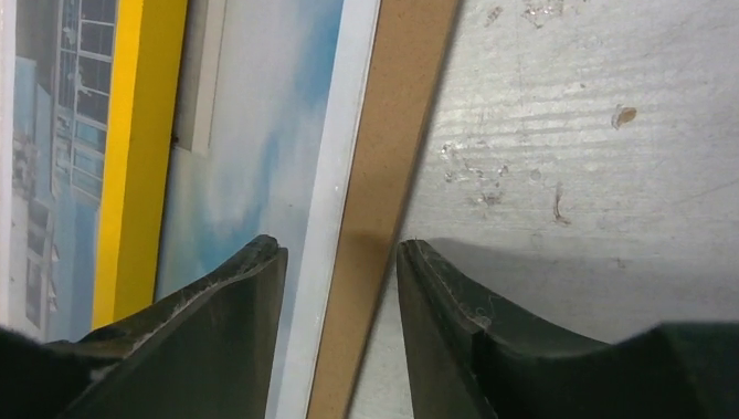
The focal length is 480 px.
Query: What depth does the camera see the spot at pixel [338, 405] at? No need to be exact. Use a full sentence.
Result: From where the picture was taken, the spot at pixel [338, 405] is about 179 millimeters away.
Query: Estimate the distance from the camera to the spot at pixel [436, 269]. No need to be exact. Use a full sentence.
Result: The camera is separated from the spot at pixel [436, 269] by 112 millimeters.
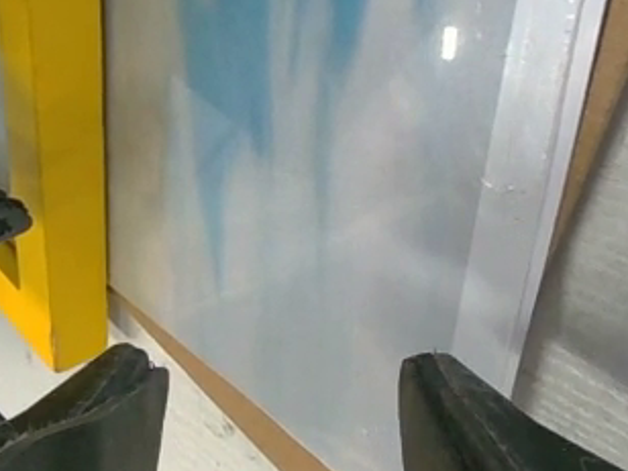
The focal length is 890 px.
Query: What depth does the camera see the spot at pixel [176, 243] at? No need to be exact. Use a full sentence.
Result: From where the picture was taken, the spot at pixel [176, 243] is about 238 millimeters away.
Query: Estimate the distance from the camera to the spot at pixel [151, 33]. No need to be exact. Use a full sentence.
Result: The camera is separated from the spot at pixel [151, 33] by 215 millimeters.
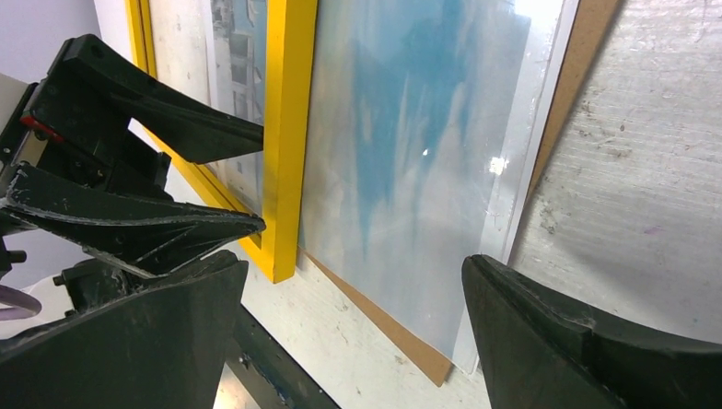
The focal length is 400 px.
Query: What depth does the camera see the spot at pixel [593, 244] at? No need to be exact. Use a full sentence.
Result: From where the picture was taken, the spot at pixel [593, 244] is about 147 millimeters away.
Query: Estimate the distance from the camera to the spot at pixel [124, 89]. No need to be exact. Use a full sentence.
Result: The camera is separated from the spot at pixel [124, 89] by 234 millimeters.
